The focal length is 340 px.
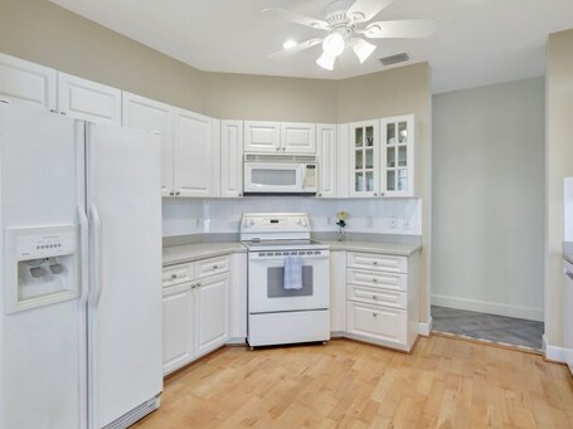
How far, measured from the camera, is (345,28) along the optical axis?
7.21ft

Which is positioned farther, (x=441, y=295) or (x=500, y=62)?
(x=441, y=295)

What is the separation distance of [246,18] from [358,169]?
1895 millimetres

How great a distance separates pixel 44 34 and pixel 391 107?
324 centimetres

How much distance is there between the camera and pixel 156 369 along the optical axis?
219 cm

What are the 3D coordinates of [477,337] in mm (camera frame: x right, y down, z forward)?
(1911, 1252, 3705)

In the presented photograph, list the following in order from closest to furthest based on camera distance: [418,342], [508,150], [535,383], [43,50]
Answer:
[43,50] < [535,383] < [418,342] < [508,150]

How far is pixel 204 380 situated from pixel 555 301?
120 inches

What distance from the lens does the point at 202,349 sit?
2.87 metres

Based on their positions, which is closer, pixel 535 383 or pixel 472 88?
pixel 535 383

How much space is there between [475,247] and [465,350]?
1587mm

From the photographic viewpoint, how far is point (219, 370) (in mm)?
2815

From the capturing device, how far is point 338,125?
3.87 meters

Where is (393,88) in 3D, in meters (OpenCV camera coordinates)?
(1.13, -1.36, 3.84)

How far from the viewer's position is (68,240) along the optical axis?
5.43 feet

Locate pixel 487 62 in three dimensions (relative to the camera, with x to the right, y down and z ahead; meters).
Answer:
(2.01, -1.54, 3.70)

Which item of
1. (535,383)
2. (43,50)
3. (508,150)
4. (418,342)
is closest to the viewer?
(43,50)

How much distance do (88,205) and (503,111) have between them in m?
4.61

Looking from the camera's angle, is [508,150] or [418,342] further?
[508,150]

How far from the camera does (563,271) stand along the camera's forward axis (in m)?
3.13

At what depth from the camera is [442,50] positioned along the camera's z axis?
3.40 meters

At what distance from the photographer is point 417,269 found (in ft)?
11.9

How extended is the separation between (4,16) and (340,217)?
3418 mm
